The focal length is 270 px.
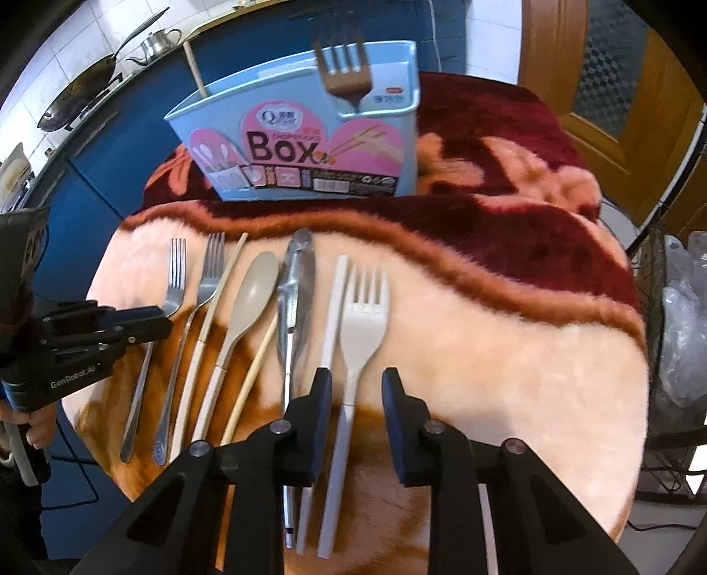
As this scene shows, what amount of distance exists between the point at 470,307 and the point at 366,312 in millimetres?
59

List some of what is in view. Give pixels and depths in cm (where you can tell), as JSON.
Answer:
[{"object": "wok", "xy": [80, 97]}, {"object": "white plastic fork", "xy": [365, 314], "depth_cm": 15.1}, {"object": "box", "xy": [301, 146], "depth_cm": 15.6}, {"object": "white flat utensil", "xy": [334, 305], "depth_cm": 15.5}, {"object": "steel fork", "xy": [343, 75], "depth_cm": 9.4}, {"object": "wooden chopstick", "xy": [195, 67]}]

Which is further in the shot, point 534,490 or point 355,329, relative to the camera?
point 355,329

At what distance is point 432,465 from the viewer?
0.069m

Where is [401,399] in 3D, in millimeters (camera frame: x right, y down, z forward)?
(18, 36, 100)

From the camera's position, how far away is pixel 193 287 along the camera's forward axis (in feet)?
0.613

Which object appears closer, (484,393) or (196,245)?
(484,393)

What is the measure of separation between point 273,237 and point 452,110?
245 millimetres

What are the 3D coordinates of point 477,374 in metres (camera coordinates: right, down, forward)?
(0.064, 0.035, 0.127)

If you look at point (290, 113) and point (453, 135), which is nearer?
point (290, 113)

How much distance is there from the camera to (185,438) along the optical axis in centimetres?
13.7

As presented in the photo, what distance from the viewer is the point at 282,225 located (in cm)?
19.2

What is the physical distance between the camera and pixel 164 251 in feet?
0.698

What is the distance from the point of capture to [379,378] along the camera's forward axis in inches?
5.36

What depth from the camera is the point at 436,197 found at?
0.585 ft

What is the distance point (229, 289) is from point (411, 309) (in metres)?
0.124

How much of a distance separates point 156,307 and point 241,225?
3.91 inches

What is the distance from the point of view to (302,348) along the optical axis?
0.149m
